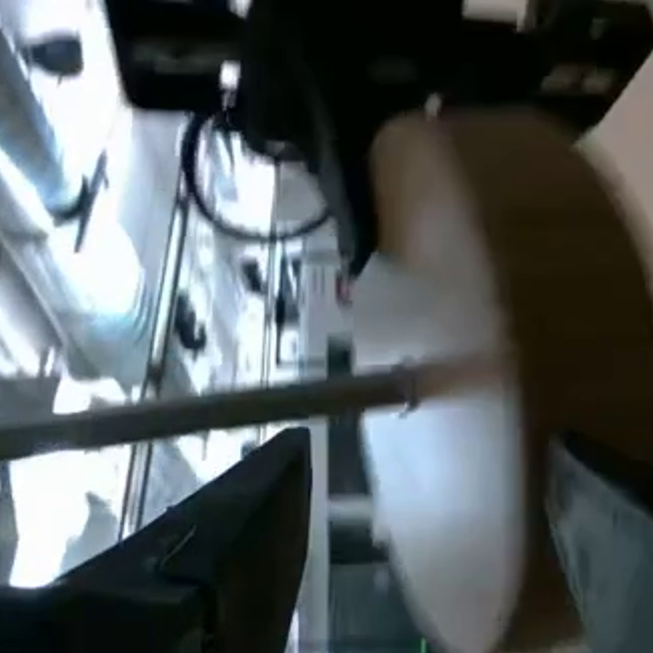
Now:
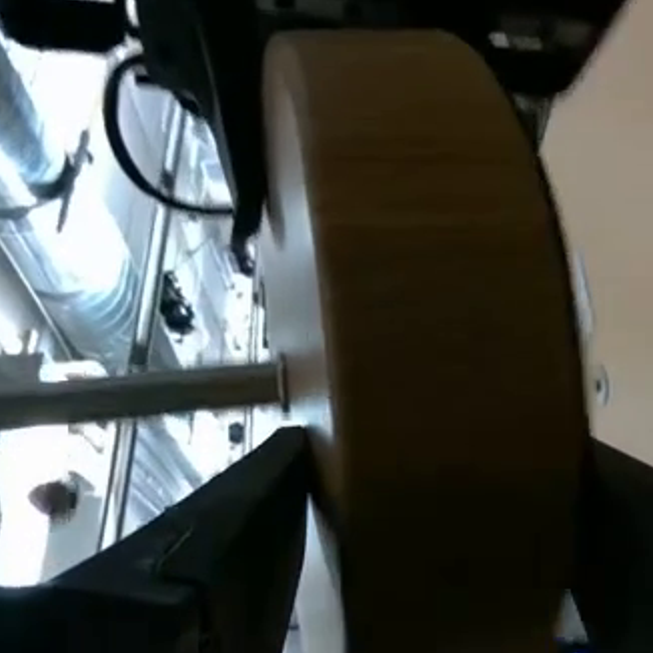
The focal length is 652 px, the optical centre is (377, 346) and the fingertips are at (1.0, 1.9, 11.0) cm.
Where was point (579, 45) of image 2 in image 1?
[609, 88]
